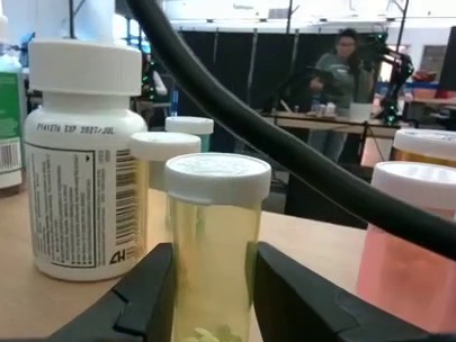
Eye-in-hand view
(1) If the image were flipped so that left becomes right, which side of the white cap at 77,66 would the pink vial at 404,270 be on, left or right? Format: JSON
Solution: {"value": "left"}
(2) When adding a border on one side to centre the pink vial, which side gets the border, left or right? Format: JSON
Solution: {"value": "right"}
